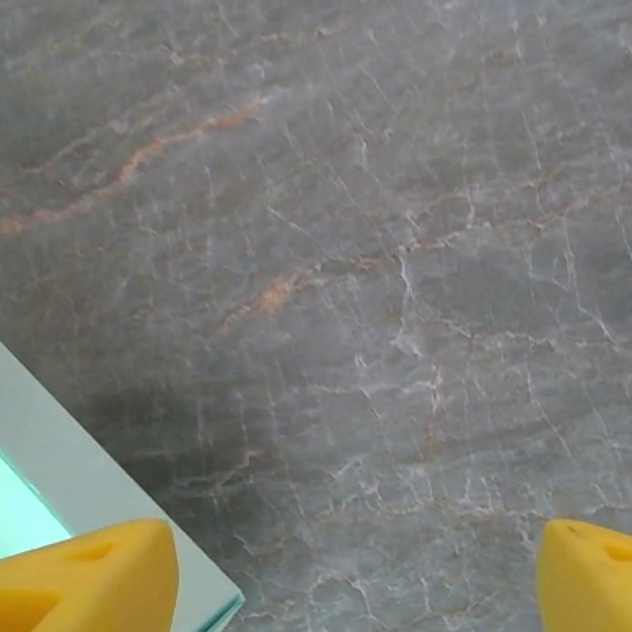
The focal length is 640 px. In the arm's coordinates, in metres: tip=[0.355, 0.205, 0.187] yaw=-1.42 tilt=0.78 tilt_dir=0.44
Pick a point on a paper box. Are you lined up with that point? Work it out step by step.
Paper box: pixel (41, 443)
Where the gripper would land if lowered straight down: (475, 515)
Offset right in the image ≈ -0.139 m
Offset up in the image ≈ 0.025 m
Image right, in the arm's axes = (cos(yaw), sin(yaw)) = (cos(-1.42), sin(-1.42)) = (0.150, -0.989)
Image up, in the arm's axes = (-sin(yaw), cos(yaw)) = (0.989, 0.150)
Move = offset right × image right + offset up × image up = -0.139 × (0.150, -0.989) + 0.025 × (0.989, 0.150) = (0.004, 0.141) m
Goal = tip + move = (0.355, 0.205) + (0.004, 0.141) = (0.359, 0.346) m
Length of the move = √(0.004² + 0.141²) = 0.141 m
Lined up (within 0.02 m)? 0.141 ≥ 0.02, so no
